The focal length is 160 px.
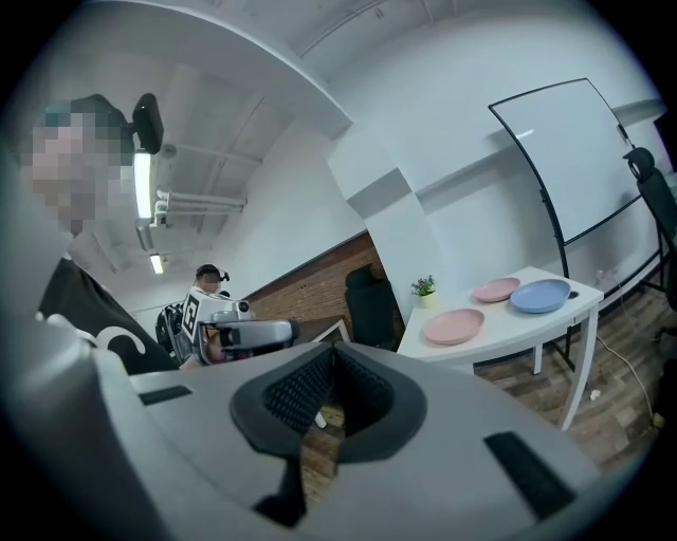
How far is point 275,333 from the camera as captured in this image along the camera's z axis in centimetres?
16.4

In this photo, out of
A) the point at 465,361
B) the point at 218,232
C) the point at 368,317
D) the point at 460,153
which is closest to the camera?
the point at 465,361

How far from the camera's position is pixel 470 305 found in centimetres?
64.5

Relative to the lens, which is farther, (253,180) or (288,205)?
(253,180)

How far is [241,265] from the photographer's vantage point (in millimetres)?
2595

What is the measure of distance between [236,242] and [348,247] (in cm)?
223.1

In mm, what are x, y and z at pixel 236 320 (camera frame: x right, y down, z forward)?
(-145, 80, 202)

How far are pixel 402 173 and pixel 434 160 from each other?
280 mm

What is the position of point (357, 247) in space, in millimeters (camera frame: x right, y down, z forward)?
(185, -166, 1482)

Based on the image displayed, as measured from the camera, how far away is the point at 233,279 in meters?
2.923

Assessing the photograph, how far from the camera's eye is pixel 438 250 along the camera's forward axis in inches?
36.50

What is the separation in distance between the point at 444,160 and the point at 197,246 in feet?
16.155

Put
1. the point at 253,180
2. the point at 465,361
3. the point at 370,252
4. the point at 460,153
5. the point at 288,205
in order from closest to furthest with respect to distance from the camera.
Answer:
the point at 465,361 → the point at 460,153 → the point at 370,252 → the point at 288,205 → the point at 253,180

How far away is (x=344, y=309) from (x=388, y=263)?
78.1 centimetres

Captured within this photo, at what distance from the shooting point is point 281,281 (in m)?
2.191

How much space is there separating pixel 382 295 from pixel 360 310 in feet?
0.884

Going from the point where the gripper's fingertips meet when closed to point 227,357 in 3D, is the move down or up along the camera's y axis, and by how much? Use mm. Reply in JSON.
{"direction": "down", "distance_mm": 70}

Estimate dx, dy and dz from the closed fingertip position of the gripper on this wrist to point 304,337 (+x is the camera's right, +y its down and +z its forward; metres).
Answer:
(-0.301, 0.620, 1.292)

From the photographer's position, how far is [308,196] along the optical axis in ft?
5.073

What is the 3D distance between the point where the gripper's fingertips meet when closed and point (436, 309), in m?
0.929

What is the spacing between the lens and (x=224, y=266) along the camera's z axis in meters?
3.119

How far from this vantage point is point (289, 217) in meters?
1.740

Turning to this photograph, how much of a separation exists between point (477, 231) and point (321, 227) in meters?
1.303

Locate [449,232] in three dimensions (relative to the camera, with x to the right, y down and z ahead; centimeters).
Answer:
(81.4, -23.7, 101.7)

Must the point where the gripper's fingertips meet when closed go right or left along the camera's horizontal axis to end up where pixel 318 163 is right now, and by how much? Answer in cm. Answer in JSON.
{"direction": "left", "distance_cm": 17.4}

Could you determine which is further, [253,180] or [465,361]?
[253,180]

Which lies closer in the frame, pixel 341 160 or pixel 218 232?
pixel 341 160
